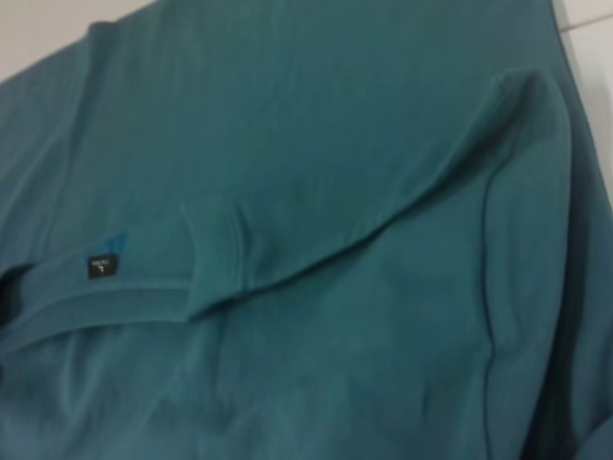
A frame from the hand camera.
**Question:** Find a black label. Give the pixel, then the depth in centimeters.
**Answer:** (101,265), 37 cm

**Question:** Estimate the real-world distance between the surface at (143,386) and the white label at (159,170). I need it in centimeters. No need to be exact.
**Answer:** The camera can't see the white label from here.

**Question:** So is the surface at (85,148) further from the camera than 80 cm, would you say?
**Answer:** Nope

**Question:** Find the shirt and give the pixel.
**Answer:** (334,143)

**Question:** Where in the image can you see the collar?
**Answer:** (209,254)

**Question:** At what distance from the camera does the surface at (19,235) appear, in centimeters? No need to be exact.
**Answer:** 44 cm

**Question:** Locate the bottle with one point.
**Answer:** No bottle in view, so I can't say.

